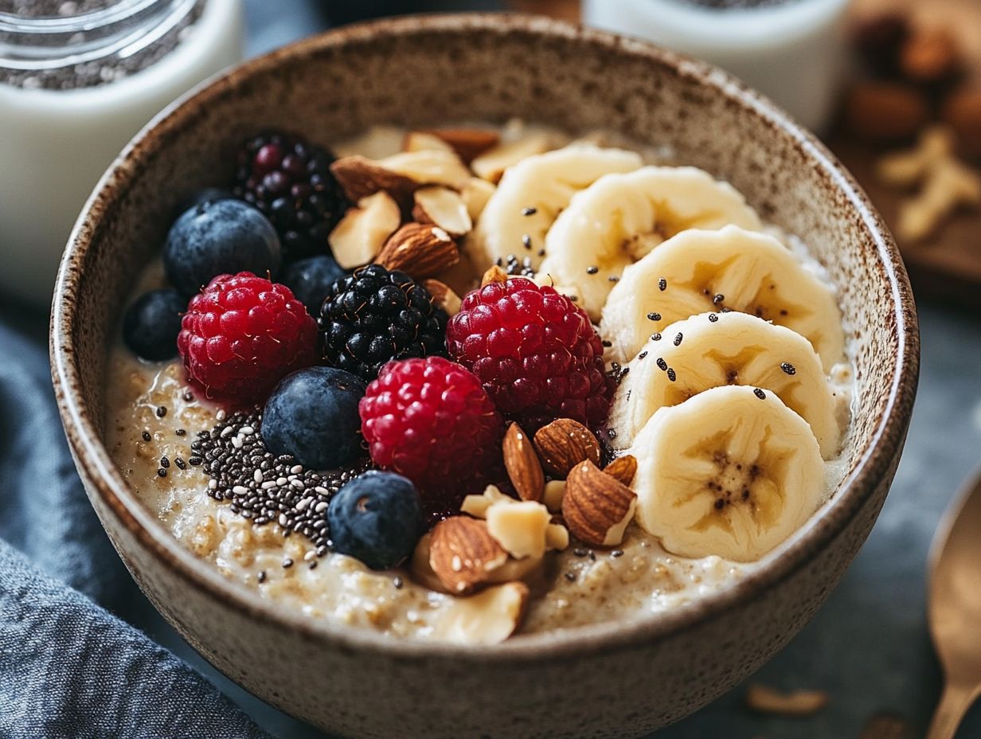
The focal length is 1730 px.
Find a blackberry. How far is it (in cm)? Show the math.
Location: (379, 321)
Edge pixels: (320, 326), (447, 316)
Span in pixels = √((447 − 320)² + (326 − 316)²) = 127 px
Physical span ≈ 1.9 cm
Distance = focal length × physical span / span in pixels = 1730 × 1.9 / 127 = 25.9 cm
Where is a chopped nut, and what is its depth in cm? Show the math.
Location: (485, 615)
Edge pixels: (436, 635), (529, 595)
Span in pixels = √((529 − 436)² + (635 − 595)²) = 101 px
Physical span ≈ 1.4 cm
Distance = focal length × physical span / span in pixels = 1730 × 1.4 / 101 = 24.0 cm
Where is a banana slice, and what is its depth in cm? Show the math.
Location: (720, 288)
Edge pixels: (612, 291), (834, 295)
Span in pixels = √((834 − 612)² + (295 − 291)²) = 222 px
Physical span ≈ 3.5 cm
Distance = focal length × physical span / span in pixels = 1730 × 3.5 / 222 = 27.3 cm
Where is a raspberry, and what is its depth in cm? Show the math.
Location: (533, 354)
Edge pixels: (464, 299), (605, 413)
Span in pixels = √((605 − 464)² + (413 − 299)²) = 181 px
Physical span ≈ 2.7 cm
Distance = focal length × physical span / span in pixels = 1730 × 2.7 / 181 = 25.8 cm
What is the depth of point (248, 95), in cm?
30.1
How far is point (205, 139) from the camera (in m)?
0.298
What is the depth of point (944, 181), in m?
0.371
